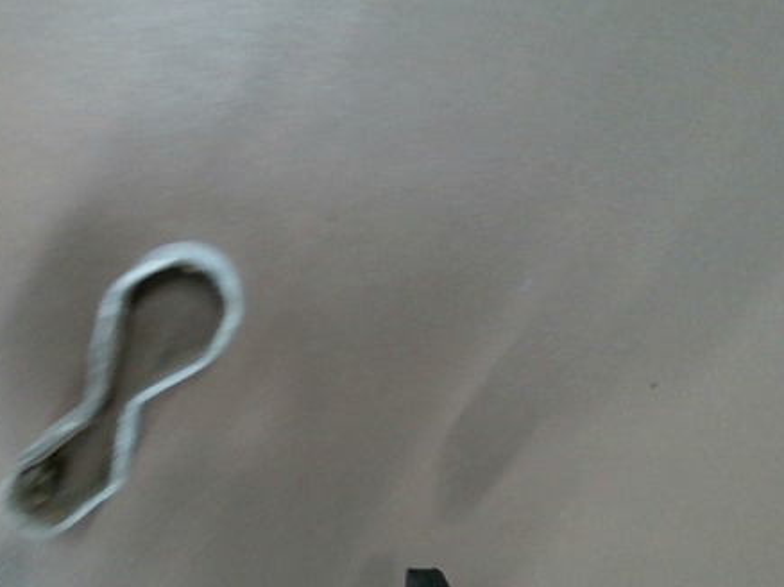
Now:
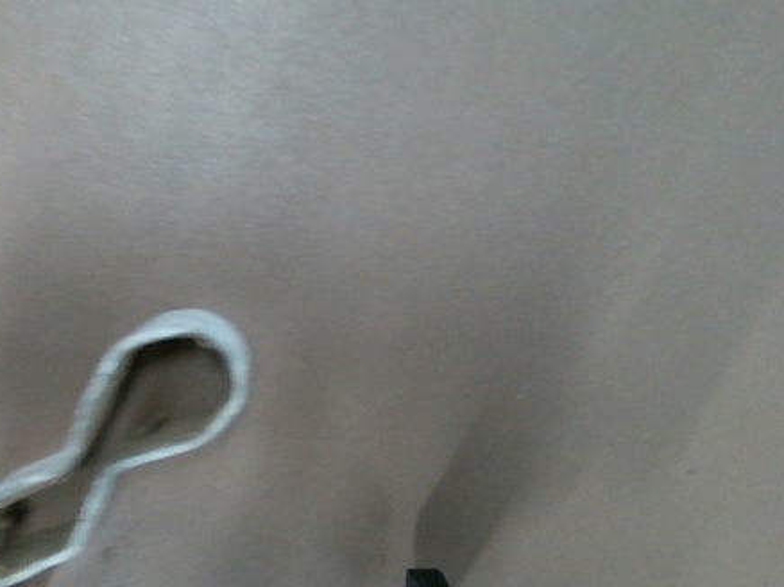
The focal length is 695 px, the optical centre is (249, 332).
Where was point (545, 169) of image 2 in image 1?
[582, 73]
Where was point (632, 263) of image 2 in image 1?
[640, 180]
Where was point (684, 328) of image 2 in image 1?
[672, 250]
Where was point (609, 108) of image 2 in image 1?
[652, 26]
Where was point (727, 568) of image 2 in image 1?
[661, 476]
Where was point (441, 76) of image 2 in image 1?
out of view
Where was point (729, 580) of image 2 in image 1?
[660, 487]
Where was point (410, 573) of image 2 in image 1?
on the gripper
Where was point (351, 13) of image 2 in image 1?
out of view
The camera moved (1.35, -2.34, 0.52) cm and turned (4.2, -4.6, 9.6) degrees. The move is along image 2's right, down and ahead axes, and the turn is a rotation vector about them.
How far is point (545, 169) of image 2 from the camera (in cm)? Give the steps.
In image 1: (582, 73)
Lens distortion: small
Corrected for the turn = (582, 73) rotated by (-4.2, 4.6, -9.6) degrees = (598, 64)
Parallax in y = 64 - 169 = -105 px
Pixels from centre = 64 - 332 = -268 px
Depth = (focal length × move down - pixels from centre × move ahead) / parallax = (695 × (-2.34) - (-268) × 0.52) / (-105) = (-1626.3 - (-139.36)) / (-105) = -1486.94 / (-105) = 14.2 cm
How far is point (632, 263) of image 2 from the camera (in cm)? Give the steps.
In image 1: (640, 180)
Lens distortion: small
Corrected for the turn = (640, 180) rotated by (-4.2, 4.6, -9.6) degrees = (681, 157)
Parallax in y = 157 - 263 = -106 px
Pixels from centre = 157 - 332 = -175 px
Depth = (focal length × move down - pixels from centre × move ahead) / parallax = (695 × (-2.34) - (-175) × 0.52) / (-106) = (-1626.3 - (-91)) / (-106) = -1535.3 / (-106) = 14.5 cm
